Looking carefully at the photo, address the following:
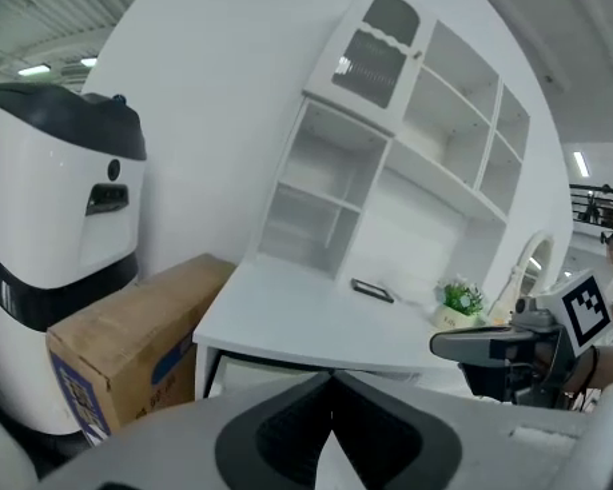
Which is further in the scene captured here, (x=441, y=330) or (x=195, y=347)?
(x=441, y=330)

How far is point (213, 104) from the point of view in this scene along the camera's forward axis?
705 millimetres

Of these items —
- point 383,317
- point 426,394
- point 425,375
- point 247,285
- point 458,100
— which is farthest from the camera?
point 458,100

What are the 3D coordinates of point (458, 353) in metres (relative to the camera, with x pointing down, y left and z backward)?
(0.105, -0.149, -0.147)

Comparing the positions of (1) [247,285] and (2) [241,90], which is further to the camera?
(2) [241,90]

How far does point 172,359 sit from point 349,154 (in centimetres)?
88.2

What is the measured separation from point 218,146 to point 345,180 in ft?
1.703

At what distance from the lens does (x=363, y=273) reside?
892 mm

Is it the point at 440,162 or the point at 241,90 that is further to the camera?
the point at 440,162

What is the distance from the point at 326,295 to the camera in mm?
518

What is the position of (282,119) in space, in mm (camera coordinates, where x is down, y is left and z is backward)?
(-492, 102, -741)

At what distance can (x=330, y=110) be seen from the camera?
0.532 m

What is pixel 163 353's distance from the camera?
32.0cm

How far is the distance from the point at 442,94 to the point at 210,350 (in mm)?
1052

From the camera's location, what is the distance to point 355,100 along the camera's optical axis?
517mm

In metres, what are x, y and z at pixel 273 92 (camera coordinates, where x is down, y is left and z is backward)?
(-0.604, 0.144, -0.717)

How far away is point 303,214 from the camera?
81.3 cm

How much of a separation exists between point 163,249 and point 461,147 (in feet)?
4.512

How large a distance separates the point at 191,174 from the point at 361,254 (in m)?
0.779

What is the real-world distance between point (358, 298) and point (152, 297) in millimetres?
536

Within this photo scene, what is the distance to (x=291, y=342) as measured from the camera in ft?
0.907

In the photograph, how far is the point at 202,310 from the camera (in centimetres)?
46.0

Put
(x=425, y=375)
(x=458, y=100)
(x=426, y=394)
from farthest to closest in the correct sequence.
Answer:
1. (x=458, y=100)
2. (x=425, y=375)
3. (x=426, y=394)
